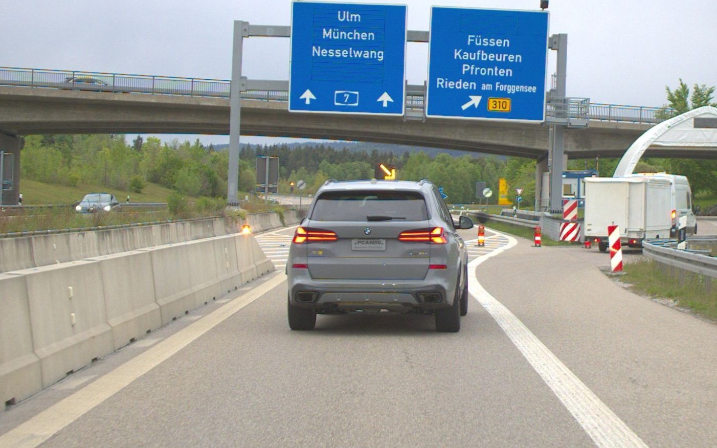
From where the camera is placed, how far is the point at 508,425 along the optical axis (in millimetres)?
12033

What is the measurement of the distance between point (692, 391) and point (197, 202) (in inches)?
1763

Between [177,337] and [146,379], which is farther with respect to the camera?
[177,337]

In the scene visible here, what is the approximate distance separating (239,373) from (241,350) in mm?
2346

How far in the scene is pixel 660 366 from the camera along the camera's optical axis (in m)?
16.5

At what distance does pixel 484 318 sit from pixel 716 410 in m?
10.1

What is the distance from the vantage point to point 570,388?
569 inches

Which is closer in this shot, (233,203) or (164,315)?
(164,315)

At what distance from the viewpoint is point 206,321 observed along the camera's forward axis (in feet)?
72.4

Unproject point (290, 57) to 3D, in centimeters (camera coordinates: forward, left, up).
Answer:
(7935, 308, 750)

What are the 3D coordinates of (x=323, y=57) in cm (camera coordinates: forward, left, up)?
(7947, 159, 749)

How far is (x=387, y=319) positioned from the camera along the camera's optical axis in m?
19.4

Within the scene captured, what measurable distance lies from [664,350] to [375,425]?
7.24 meters

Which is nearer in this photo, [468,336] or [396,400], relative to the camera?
[396,400]

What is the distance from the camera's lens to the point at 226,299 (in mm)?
26288

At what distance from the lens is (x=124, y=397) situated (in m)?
13.6

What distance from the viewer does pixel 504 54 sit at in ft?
260

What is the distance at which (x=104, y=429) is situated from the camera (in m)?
11.7

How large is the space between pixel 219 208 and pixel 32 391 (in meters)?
51.4

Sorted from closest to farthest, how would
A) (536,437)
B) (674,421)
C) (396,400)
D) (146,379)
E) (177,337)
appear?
(536,437), (674,421), (396,400), (146,379), (177,337)

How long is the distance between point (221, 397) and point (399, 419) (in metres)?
1.97

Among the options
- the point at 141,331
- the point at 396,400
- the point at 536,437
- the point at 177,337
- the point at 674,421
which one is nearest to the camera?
the point at 536,437

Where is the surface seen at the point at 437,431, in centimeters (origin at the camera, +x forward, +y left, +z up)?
(1168, -52, -137)
